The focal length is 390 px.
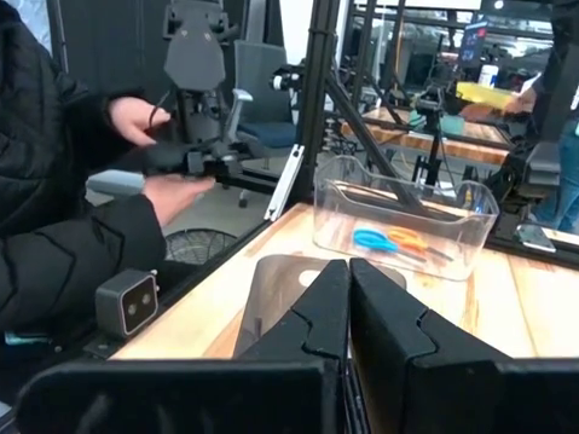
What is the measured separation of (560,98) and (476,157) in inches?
43.73

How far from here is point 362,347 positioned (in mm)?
88

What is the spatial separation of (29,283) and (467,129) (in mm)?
1849

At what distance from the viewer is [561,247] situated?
0.64 m

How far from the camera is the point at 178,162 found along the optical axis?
42.4cm

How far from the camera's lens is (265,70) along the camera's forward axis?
2.88m

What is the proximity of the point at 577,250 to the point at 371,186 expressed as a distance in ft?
1.24

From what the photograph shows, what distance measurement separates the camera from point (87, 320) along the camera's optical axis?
0.40 metres

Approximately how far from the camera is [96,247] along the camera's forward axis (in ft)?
1.31

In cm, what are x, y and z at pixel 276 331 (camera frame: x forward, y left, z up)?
(6.7, 0.2, -2.0)

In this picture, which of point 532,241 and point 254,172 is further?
point 254,172

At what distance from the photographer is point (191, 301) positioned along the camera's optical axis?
428 millimetres

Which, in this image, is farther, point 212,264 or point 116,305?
point 212,264

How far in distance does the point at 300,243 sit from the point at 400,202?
0.17 meters

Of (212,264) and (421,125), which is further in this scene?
(421,125)

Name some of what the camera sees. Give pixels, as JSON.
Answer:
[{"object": "black puffy jacket", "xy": [17, 180]}]

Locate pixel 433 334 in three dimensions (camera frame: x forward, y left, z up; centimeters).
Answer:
(6.4, -2.4, -2.0)

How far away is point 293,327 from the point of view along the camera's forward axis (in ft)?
0.22
